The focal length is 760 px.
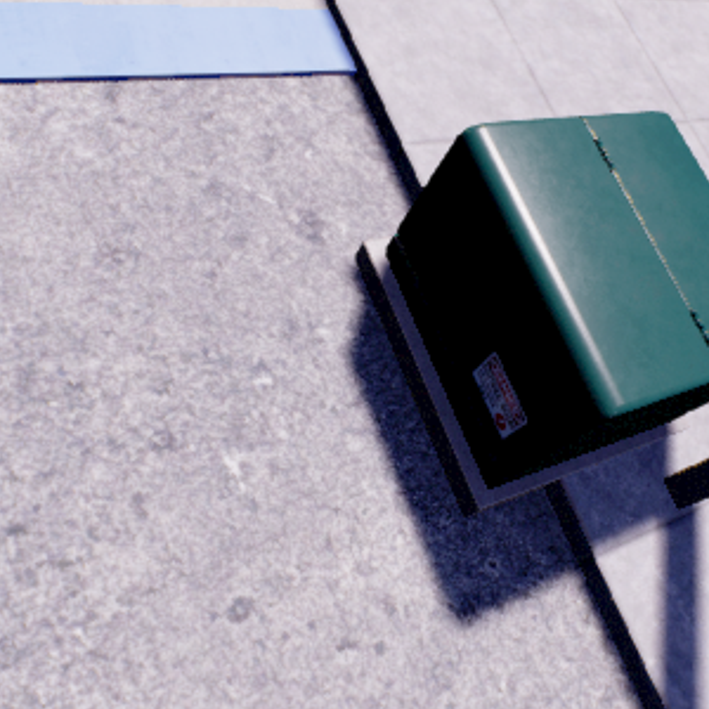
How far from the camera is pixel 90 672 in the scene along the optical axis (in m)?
2.92

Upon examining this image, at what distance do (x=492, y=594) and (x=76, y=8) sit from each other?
3721mm

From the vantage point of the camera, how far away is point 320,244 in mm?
4076

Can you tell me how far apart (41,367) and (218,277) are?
0.91 meters

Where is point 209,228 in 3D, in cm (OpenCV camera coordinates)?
(-72, -64, 390)

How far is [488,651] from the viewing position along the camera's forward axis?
11.2 feet

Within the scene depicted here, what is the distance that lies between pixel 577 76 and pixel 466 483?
3.25 m

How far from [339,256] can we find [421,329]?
0.64m

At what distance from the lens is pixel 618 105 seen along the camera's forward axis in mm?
5239

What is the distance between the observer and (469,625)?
343cm

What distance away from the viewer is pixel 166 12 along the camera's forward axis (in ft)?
14.3

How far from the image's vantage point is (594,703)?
3454mm

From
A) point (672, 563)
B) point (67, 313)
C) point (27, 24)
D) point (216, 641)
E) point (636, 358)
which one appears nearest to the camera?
point (636, 358)

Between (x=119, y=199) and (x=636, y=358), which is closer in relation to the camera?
(x=636, y=358)

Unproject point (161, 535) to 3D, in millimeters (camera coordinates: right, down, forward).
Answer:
(-773, 740, 3200)

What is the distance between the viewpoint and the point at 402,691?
3221 millimetres

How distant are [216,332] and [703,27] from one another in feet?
16.7

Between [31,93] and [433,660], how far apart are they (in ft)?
10.9

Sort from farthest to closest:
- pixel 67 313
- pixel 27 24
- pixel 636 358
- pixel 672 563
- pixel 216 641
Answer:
pixel 27 24 > pixel 672 563 > pixel 67 313 > pixel 216 641 > pixel 636 358

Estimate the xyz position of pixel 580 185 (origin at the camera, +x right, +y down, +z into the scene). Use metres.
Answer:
(0.99, -0.74, 3.20)

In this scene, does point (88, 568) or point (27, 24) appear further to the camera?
point (27, 24)

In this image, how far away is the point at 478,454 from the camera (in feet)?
11.7

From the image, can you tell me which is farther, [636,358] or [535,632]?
[535,632]
